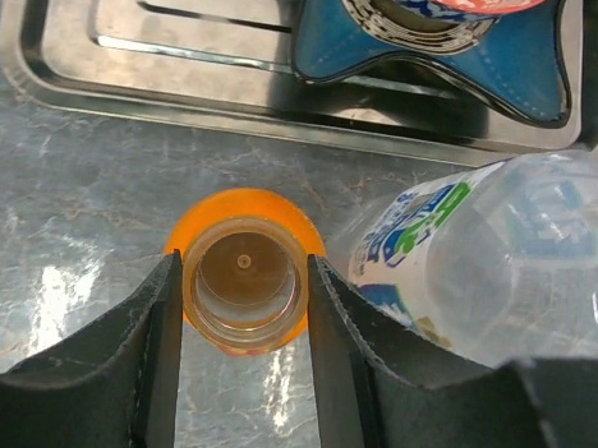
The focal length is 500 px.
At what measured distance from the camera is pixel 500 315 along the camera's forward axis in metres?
0.13

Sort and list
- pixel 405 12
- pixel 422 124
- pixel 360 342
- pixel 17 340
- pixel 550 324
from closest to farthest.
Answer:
pixel 360 342 → pixel 550 324 → pixel 17 340 → pixel 405 12 → pixel 422 124

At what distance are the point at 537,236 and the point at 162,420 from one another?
9.1 centimetres

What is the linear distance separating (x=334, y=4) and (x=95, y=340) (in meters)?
0.23

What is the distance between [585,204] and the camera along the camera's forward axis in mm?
117

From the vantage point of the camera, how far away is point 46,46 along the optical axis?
9.72 inches

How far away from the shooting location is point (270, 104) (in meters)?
0.27

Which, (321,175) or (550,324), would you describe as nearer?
(550,324)

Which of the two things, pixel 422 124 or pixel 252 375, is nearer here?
pixel 252 375

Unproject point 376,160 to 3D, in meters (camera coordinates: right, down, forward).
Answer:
(0.043, -0.036, 0.282)

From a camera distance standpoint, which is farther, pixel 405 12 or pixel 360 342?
pixel 405 12

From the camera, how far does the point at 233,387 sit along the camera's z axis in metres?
0.26

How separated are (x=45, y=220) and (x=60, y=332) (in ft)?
0.19

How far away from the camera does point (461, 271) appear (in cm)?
13.2

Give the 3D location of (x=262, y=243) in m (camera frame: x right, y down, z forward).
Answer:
(-0.012, 0.006, 0.165)

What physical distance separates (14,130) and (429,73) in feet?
0.76

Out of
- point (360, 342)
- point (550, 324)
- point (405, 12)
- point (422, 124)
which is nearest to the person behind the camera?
point (360, 342)

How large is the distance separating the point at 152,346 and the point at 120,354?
0.01 metres

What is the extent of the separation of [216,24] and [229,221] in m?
0.15

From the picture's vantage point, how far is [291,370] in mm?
265

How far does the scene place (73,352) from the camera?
0.260 ft

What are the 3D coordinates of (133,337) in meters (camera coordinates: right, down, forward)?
(-0.029, 0.020, 0.086)

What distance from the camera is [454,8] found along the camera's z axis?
0.732 feet
